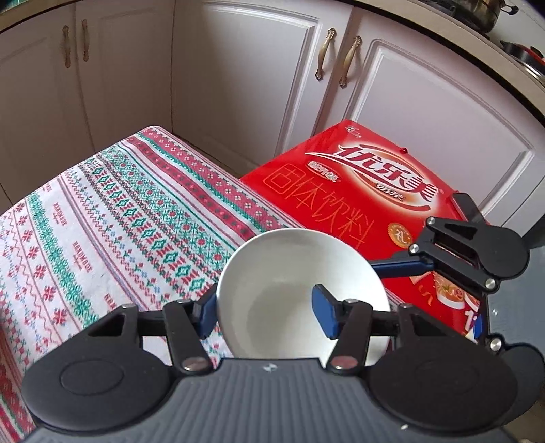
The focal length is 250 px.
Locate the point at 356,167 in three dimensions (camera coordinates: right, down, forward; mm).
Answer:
(133, -94, 365)

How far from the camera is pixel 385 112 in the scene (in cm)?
51.3

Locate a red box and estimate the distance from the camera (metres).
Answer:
(360, 204), 0.315 metres

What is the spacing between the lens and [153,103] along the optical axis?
2.776 feet

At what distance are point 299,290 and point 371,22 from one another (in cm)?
57.5

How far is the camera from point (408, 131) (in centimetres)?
50.4

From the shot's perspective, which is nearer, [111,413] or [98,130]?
[111,413]

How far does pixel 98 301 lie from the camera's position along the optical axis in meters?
0.169

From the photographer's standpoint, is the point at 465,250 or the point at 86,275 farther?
the point at 86,275

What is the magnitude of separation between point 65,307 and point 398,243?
1.190ft

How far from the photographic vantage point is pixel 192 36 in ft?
2.137

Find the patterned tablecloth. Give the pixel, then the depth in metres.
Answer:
(112,218), 0.219 metres

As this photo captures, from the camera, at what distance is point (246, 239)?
23.8 centimetres

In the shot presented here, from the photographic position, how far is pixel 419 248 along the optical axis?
0.155m

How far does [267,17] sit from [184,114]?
56.7 centimetres

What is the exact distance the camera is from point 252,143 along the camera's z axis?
81.2 cm

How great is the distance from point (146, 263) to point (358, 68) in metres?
0.585

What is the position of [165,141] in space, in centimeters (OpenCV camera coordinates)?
(-14.0, -11.7, 30.6)

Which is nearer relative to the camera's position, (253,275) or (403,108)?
(253,275)
